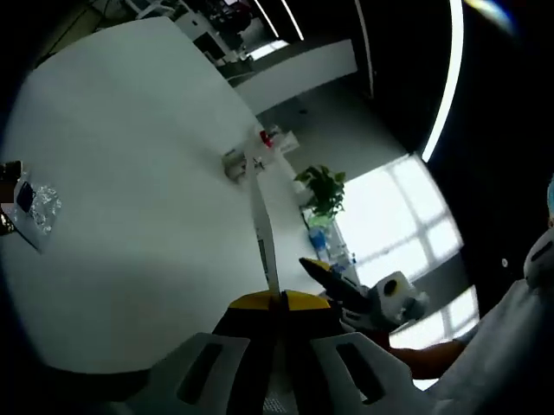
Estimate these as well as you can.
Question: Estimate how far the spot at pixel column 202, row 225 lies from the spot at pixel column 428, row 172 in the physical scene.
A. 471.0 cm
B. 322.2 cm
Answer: B

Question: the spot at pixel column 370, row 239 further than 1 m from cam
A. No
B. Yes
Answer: B

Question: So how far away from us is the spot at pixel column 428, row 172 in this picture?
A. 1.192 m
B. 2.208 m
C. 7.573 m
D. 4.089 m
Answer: B

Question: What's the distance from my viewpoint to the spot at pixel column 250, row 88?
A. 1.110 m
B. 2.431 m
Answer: B

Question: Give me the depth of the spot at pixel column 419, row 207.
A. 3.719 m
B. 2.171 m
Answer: B

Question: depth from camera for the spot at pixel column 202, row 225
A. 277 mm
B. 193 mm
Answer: A

